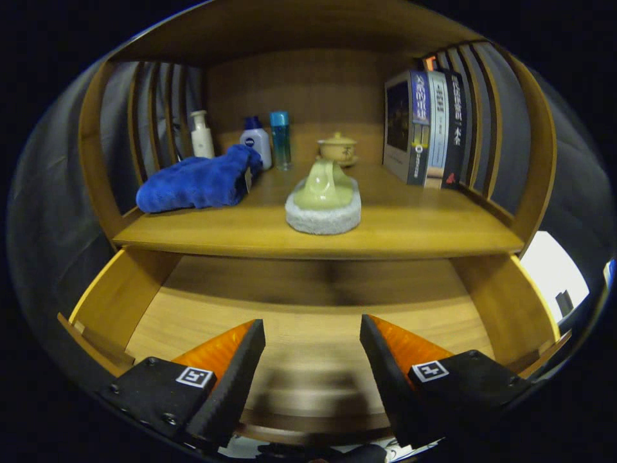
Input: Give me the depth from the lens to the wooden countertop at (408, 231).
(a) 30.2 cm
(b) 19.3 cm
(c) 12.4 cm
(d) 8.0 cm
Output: b
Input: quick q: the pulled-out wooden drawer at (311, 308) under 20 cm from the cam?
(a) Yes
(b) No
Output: b
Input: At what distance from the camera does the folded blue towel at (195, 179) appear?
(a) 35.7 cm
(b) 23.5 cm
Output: b
